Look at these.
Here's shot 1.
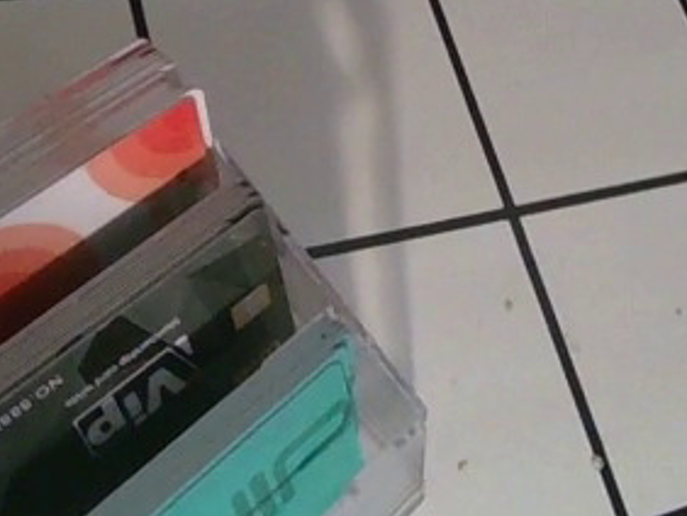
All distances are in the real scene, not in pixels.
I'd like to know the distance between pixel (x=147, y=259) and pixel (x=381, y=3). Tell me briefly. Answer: Somewhere around 6.1 inches.
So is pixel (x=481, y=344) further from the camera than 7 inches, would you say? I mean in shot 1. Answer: yes
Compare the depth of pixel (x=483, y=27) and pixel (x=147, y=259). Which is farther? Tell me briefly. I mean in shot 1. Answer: Pixel (x=483, y=27) sits farther back.
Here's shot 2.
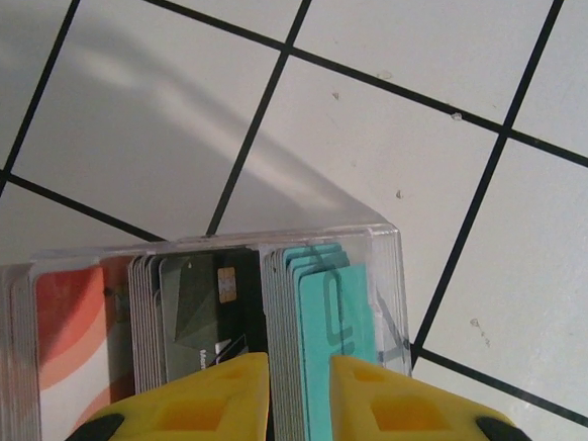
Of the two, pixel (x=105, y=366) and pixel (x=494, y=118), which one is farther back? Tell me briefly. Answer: Pixel (x=494, y=118) sits farther back.
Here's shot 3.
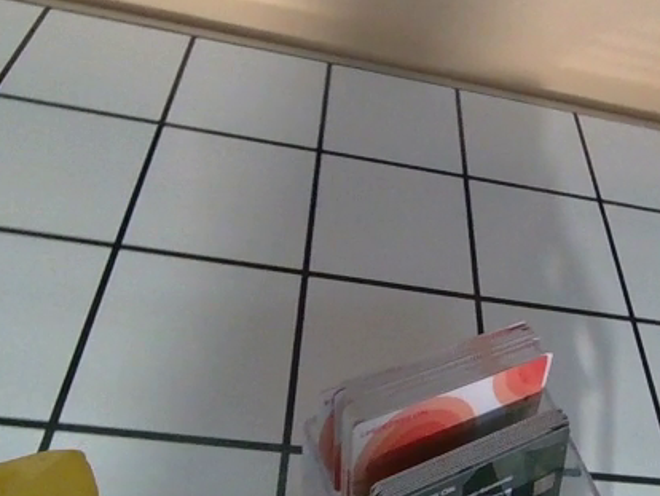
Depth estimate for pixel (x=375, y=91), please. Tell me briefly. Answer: 18.3 inches or so.
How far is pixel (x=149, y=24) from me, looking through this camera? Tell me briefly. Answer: About 18.5 inches from the camera.
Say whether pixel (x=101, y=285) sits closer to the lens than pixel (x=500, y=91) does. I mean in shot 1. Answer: yes
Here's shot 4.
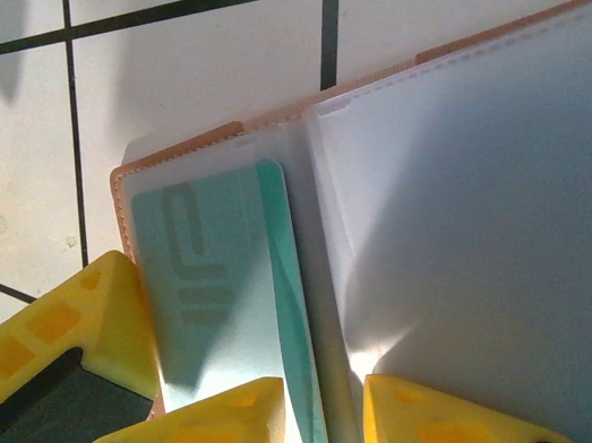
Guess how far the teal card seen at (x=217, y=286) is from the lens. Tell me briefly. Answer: 4.3 inches or so.
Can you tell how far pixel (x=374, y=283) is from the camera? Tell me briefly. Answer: It's 3.5 inches away.
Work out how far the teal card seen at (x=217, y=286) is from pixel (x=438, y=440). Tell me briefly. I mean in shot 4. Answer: Just about 2.4 inches.
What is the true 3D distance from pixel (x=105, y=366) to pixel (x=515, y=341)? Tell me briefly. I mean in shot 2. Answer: That's roughly 6.1 inches.
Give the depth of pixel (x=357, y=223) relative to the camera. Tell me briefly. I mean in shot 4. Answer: Depth: 3.6 inches.
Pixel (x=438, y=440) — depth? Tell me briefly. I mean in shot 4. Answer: About 2.7 inches.
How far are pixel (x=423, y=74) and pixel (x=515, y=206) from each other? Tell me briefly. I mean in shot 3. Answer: I get 6.5 inches.
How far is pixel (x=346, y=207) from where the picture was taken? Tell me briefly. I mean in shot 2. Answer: Looks like 6.7 inches.
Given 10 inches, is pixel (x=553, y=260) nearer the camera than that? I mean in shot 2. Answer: yes
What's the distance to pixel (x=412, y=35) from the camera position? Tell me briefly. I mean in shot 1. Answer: That's 12.5 inches.
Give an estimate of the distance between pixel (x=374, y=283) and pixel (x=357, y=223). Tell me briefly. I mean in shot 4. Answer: Somewhere around 0.5 inches.
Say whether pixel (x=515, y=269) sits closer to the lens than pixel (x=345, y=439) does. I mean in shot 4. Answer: yes
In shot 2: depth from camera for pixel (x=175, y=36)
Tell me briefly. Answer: About 7.1 inches.
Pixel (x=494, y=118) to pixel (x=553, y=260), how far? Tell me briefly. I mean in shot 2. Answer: Just about 2.5 inches.
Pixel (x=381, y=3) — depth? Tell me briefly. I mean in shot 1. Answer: It's about 12.6 inches away.
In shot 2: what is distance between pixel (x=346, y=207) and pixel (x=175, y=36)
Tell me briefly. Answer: They're about 4.3 inches apart.
